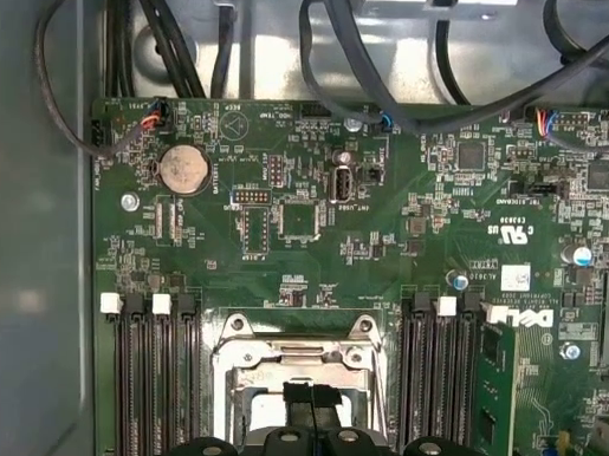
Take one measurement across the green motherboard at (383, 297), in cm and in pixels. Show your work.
Physical size: about 22.9 cm
Endpoints: (94, 287), (605, 306)
Apparent size = sqrt((605 - 94)^2 + (306 - 287)^2) = 511 px
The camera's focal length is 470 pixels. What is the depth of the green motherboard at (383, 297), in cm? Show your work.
Depth = focal length * physical size / apparent size = 470 * 22.9 / 511 = 21.1 cm
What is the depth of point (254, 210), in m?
0.20
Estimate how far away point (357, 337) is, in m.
0.21
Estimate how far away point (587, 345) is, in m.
0.21
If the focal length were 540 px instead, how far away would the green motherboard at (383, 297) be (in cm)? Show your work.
Depth = focal length * physical size / apparent size = 540 * 22.9 / 511 = 24.2 cm
